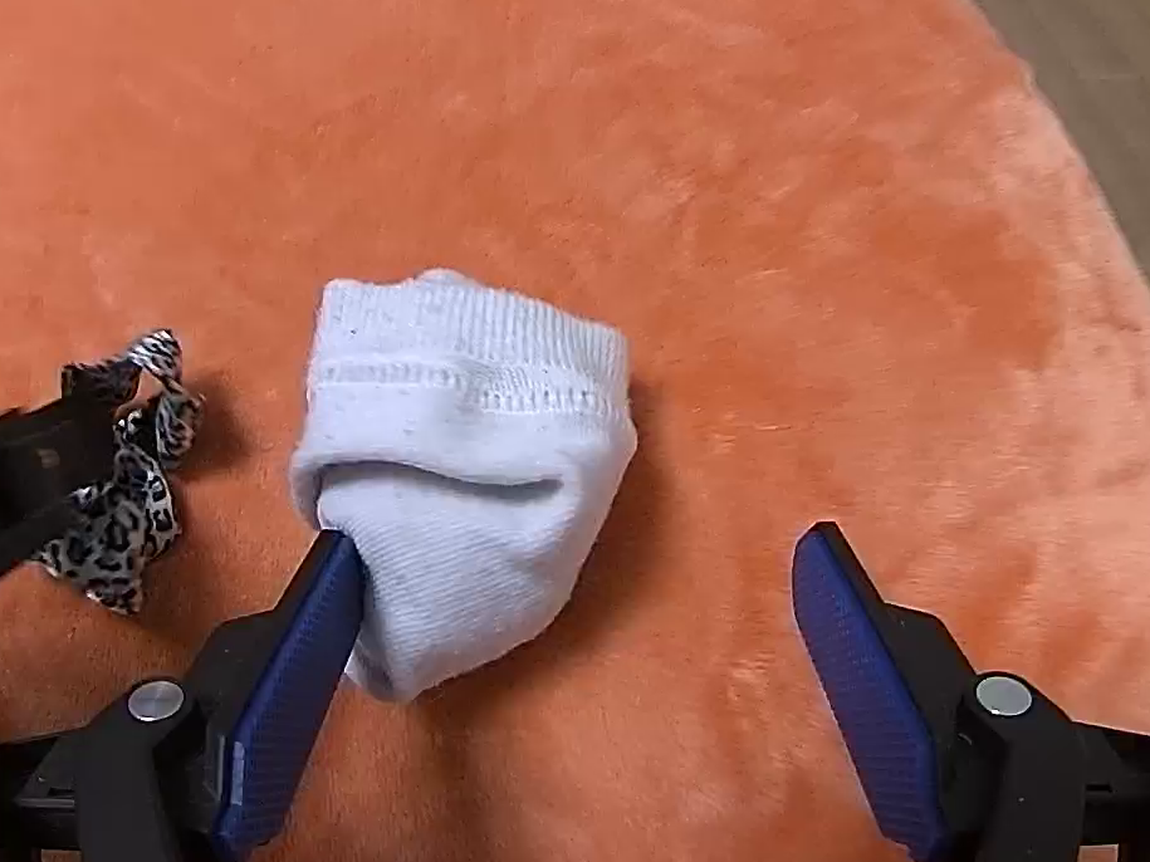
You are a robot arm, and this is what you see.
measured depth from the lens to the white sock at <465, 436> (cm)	11.2
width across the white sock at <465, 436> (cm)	4.8
